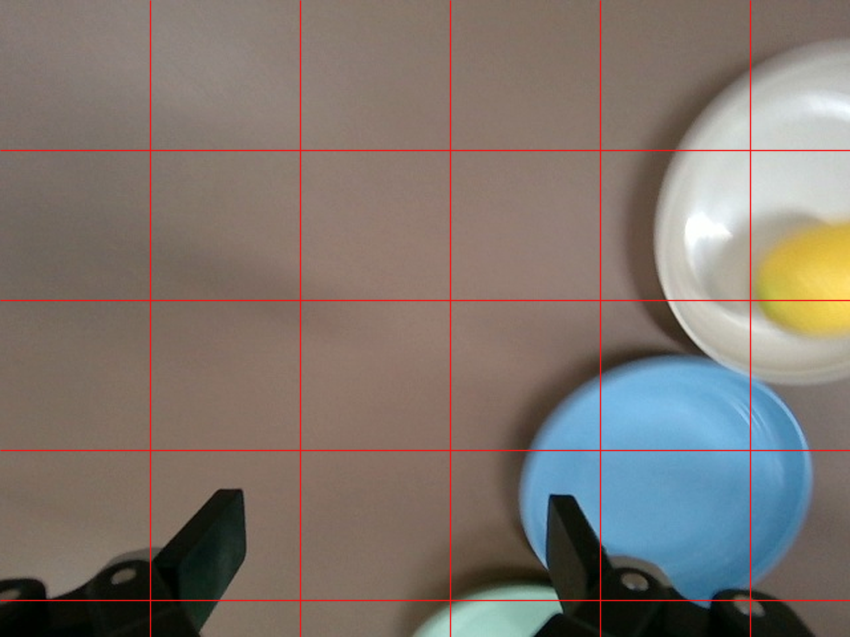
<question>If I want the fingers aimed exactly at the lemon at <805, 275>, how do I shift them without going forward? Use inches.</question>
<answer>Adjust 8.8 inches right and 3.1 inches up.</answer>
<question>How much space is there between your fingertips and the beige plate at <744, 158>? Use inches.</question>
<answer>That's about 11.5 inches.</answer>
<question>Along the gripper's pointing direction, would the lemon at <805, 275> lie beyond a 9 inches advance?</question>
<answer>no</answer>
